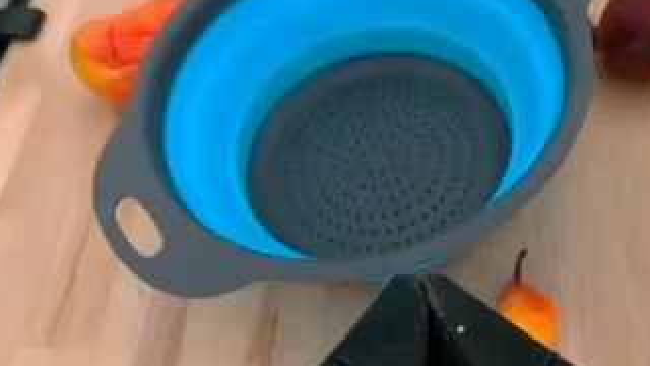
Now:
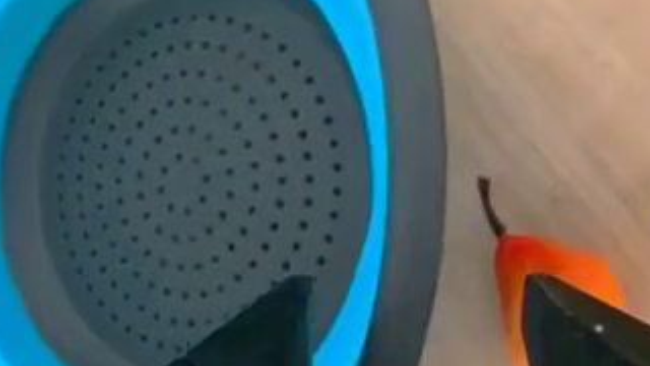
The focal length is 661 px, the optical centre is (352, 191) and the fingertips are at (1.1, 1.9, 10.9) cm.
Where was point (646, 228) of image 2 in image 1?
[582, 318]
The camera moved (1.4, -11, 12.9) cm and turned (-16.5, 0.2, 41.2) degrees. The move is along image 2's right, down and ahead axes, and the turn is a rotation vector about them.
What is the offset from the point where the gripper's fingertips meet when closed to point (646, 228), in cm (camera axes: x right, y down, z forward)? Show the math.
Match in image 1: (582, 318)
Lens distortion: small
With the camera's turn undone = (582, 318) rotated by (16.5, -0.2, -41.2) degrees = (545, -44)
Disparity in y = -44 − 228 = -272 px
Pixels from centre = -44 − 191 = -235 px
Depth = (focal length × move down − pixels from centre × move ahead) / disparity = (661 × (-11) − (-235) × 12.9) / (-272) = (-7271 − (-3031.5)) / (-272) = -4239.5 / (-272) = 15.6 cm
Right of the camera = (x − centre x) × depth / focal length = (646 − 352) × 15.6 / 661 = 6.9 cm
Down from the camera = (y − centre y) × depth / focal length = (228 − 191) × 15.6 / 661 = 0.9 cm
Offset = (right, down, depth) − fingertips = (6.9, 0.9, 15.6) − (1.1, 1.9, 10.9) = (5.8, -1.0, 4.7) cm
Is that point where the fingertips would close? no
